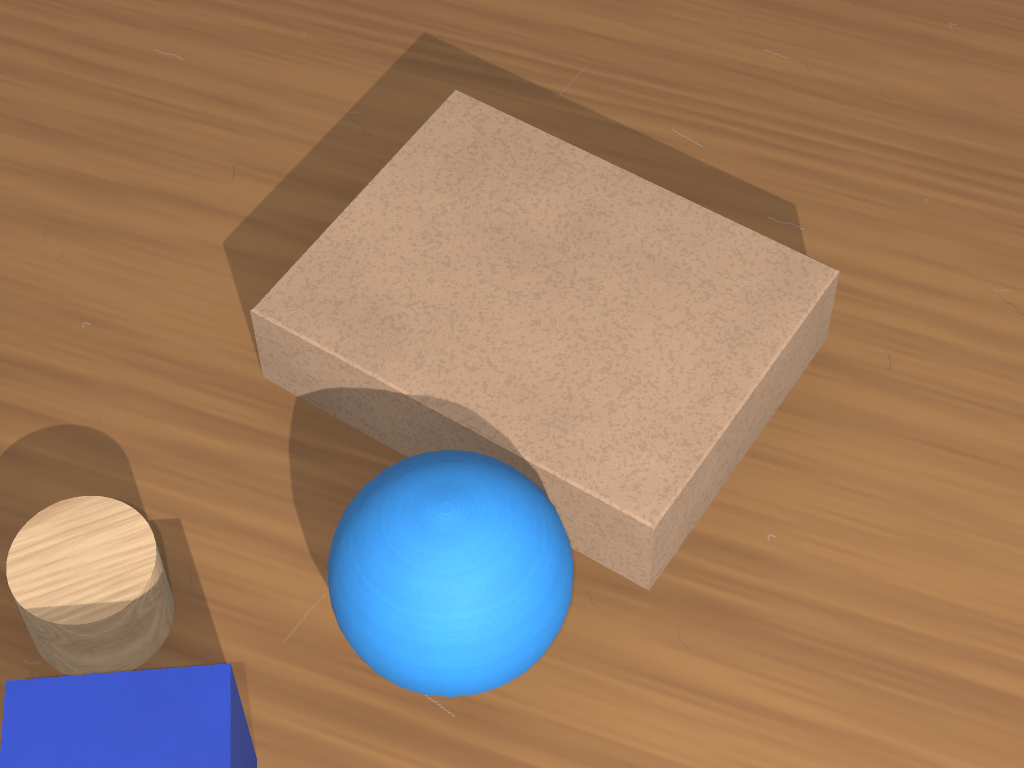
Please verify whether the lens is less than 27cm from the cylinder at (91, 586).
no
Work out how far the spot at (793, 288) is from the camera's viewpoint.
approx. 58.9cm
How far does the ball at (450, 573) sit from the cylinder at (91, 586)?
approx. 10.5cm
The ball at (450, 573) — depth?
approx. 50.2cm
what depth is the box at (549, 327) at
approx. 58.2cm
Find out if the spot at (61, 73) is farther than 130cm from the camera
no
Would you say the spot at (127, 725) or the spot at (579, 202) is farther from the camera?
the spot at (579, 202)
